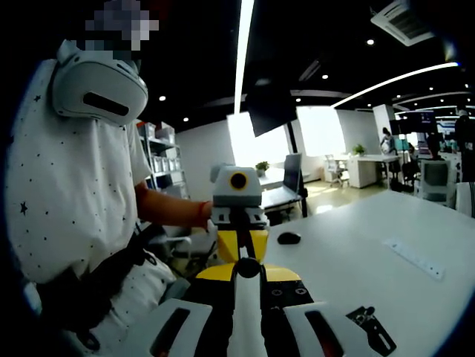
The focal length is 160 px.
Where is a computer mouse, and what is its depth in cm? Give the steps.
Position in the image: (287, 237)
Edges: (277, 238), (300, 238)
Apparent size = 300 - 277 = 23 px
True size: about 9.4 cm
Distance from the camera = focal length * true size / apparent size = 160 * 9.4 / 23 = 65.4 cm
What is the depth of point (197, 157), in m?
4.210
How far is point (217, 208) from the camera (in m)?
0.240
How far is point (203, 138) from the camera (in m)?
4.156
